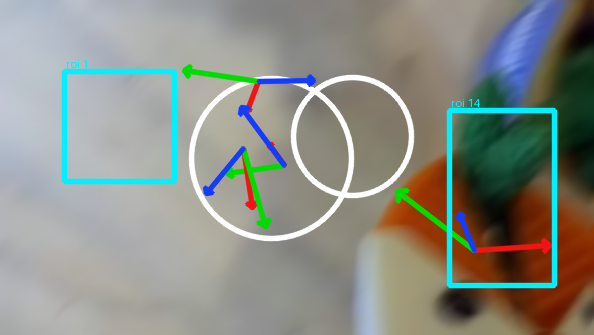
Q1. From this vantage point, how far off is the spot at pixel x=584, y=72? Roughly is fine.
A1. 29 cm

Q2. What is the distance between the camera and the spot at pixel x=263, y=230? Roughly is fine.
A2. 34 cm

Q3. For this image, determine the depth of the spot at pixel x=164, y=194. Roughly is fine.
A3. 33 cm

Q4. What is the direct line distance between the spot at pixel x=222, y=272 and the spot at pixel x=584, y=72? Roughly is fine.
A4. 25 cm

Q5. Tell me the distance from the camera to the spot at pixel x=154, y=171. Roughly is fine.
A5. 32 cm

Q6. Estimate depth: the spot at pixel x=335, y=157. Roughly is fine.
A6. 33 cm

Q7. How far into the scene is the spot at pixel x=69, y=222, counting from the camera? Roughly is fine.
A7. 32 cm

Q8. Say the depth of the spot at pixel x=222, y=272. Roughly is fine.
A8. 34 cm

